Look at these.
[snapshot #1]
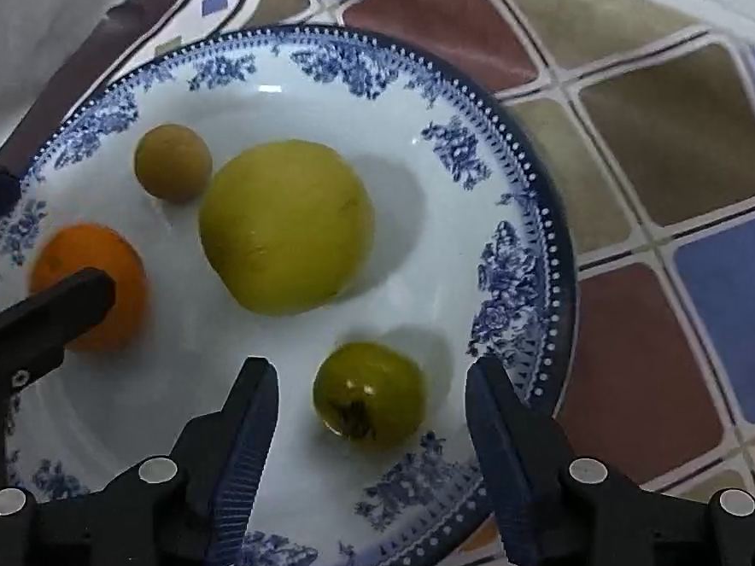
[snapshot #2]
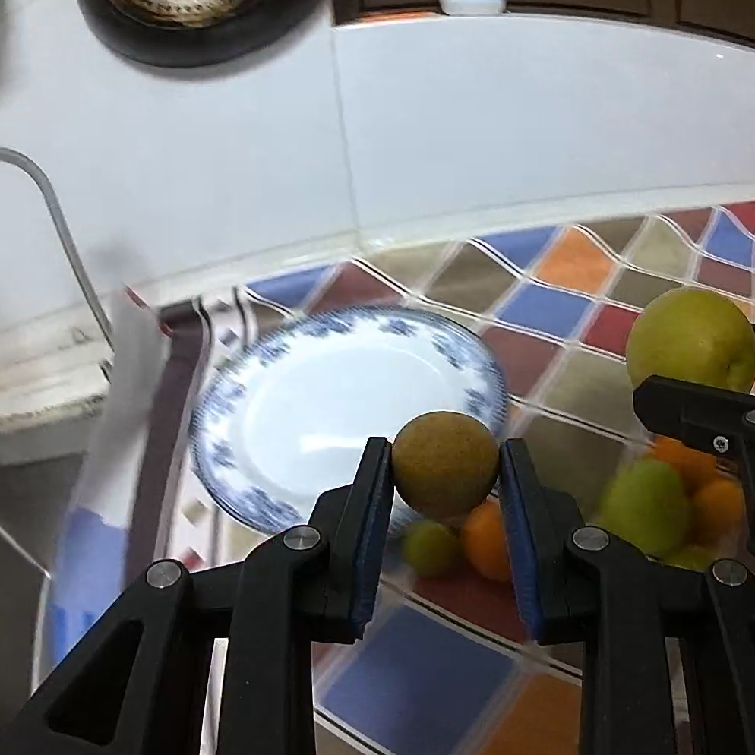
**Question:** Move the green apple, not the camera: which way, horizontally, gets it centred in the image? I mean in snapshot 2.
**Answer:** left

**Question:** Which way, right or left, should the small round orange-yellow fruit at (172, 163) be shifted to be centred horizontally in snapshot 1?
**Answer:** right

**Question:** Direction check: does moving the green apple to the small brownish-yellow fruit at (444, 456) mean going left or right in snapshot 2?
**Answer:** left

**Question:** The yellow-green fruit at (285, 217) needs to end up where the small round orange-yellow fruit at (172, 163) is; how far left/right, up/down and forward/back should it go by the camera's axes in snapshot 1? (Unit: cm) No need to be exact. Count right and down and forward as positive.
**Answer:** -5, -2, 4

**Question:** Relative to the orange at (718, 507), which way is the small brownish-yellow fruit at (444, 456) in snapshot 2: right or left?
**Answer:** left

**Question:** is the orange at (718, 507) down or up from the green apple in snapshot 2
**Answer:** down

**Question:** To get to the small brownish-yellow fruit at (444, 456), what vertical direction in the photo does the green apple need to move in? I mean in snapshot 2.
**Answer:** down

